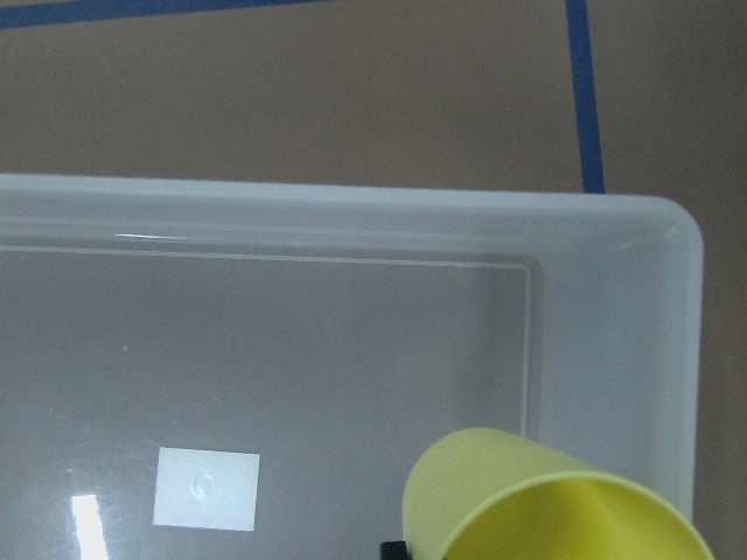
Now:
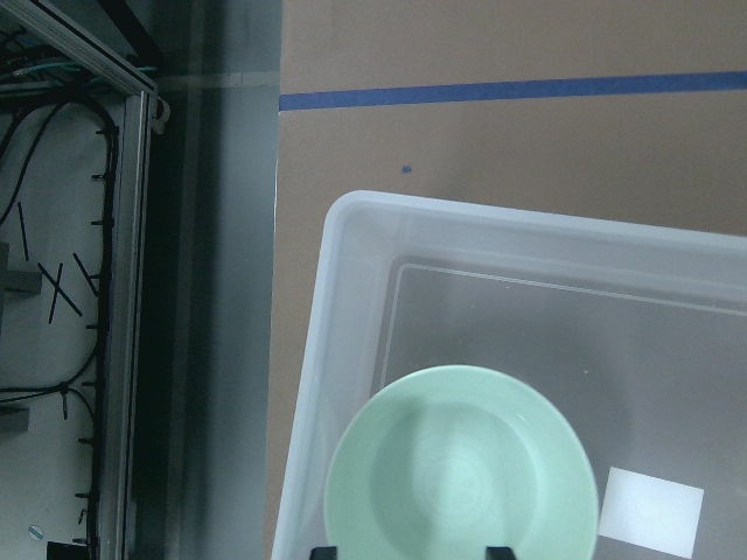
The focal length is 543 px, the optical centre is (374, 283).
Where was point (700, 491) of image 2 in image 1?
[255, 457]
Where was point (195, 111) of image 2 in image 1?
out of view
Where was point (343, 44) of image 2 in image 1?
out of view
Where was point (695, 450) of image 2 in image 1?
[245, 414]
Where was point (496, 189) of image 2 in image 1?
[1, 140]
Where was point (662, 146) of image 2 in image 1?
[184, 76]
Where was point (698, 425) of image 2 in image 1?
[246, 386]
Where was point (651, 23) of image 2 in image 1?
out of view
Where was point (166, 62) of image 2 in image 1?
out of view
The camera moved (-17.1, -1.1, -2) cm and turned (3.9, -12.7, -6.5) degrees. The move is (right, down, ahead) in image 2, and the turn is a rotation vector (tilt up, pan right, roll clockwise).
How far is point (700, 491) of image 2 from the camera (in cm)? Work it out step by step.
Same point in image 1: (255, 457)
Lens distortion: small
With the camera's turn undone = (255, 457) rotated by (-3.9, 12.7, 6.5) degrees = (355, 485)
Disparity in x = 355 - 700 = -345 px
Pixels from centre = 355 - 374 = -19 px
Depth = (focal length × move right - pixels from centre × move ahead) / disparity = (543 × (-17.1) - (-19) × (-2)) / (-345) = (-9285.3 - 38) / (-345) = -9323.3 / (-345) = 27.0 cm
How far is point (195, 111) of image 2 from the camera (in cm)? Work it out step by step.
Same point in image 1: out of view, so can't triangulate
Estimated depth ≈ 120.3 cm
